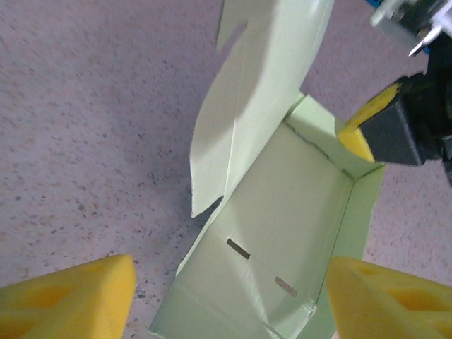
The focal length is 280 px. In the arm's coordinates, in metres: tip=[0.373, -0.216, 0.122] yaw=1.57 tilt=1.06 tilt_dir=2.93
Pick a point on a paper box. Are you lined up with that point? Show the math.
Paper box: at (299, 194)
Spot straight below the gripper: (173, 302)
Gap right in the image: about 0.108 m
Gap up in the image: about 0.096 m
Image right, in the arm's axes = (cos(yaw), sin(yaw)) = (cos(1.57), sin(1.57)) = (0.001, 1.000)
Image up, in the arm's axes = (-sin(yaw), cos(yaw)) = (-1.000, 0.001)
Move = gap right * image right + gap up * image up = 0.108 * (0.001, 1.000) + 0.096 * (-1.000, 0.001) = (-0.096, 0.108) m
Goal = tip + move = (0.373, -0.216) + (-0.096, 0.108) = (0.277, -0.108) m
Distance to move = sqrt((-0.096)^2 + 0.108^2) = 0.144 m
Lined up (within 0.02 m)? 0.144 >= 0.02, so no
